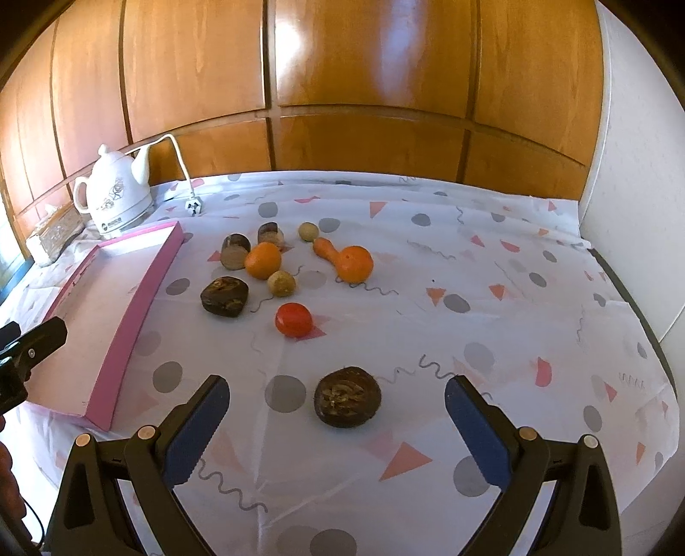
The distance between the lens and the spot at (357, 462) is 14 cm.
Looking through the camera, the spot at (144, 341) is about 20 cm away.
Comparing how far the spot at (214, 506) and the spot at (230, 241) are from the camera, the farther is the spot at (230, 241).
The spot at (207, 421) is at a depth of 8 cm.
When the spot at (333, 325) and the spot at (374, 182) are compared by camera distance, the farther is the spot at (374, 182).
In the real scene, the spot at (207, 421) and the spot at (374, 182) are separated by 49 cm, point to point.
